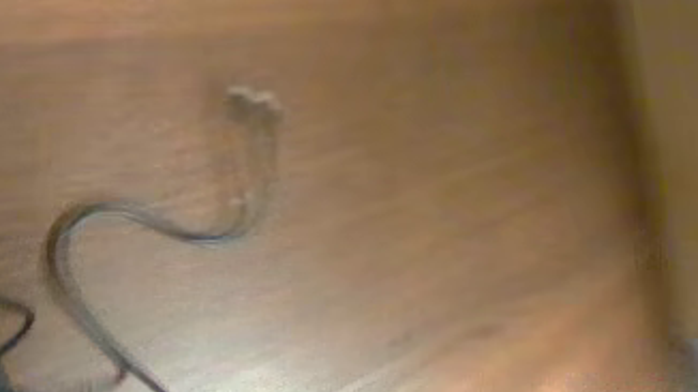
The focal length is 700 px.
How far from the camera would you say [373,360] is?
48.3cm

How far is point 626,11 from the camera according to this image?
0.882 meters

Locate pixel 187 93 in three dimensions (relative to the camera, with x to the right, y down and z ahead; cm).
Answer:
(-9.2, -5.8, 39.0)

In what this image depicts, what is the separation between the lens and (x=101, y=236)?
34.2 cm

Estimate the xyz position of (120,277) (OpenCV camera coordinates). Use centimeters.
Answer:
(-11.7, 4.2, 34.8)

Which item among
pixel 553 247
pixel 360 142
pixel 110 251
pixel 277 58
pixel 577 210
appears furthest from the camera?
pixel 577 210

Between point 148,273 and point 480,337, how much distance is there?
31.8 centimetres

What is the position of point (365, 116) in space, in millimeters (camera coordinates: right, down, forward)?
(10, -57, 504)

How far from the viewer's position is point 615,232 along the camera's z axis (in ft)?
2.641

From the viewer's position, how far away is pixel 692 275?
0.894 meters

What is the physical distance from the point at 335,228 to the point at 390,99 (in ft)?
0.387

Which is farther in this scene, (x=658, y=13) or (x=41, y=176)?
(x=658, y=13)

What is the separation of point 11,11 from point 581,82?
0.616 m

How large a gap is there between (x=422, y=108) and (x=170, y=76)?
0.770ft

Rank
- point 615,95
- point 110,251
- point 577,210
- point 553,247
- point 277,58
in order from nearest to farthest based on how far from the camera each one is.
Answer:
point 110,251 < point 277,58 < point 553,247 < point 577,210 < point 615,95

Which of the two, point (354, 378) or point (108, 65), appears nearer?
point (108, 65)

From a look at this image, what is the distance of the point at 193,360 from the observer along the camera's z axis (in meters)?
0.375

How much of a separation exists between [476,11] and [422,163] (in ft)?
0.563

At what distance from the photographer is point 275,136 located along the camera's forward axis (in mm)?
438

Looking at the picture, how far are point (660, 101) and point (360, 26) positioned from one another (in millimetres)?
521

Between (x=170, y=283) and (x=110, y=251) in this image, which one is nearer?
(x=110, y=251)

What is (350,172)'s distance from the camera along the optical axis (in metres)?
0.486

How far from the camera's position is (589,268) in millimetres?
750
